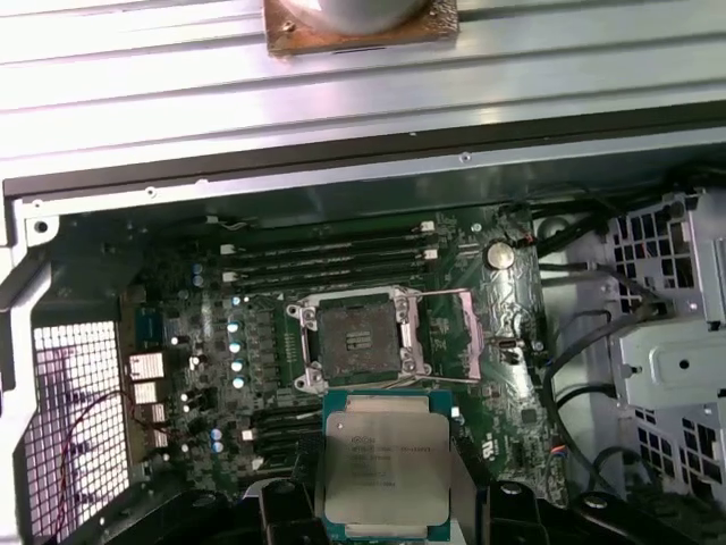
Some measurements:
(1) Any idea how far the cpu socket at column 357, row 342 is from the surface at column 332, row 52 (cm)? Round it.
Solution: 24
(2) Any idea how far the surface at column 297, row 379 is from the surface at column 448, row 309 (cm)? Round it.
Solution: 12
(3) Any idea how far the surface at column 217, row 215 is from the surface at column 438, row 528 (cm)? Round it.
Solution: 22
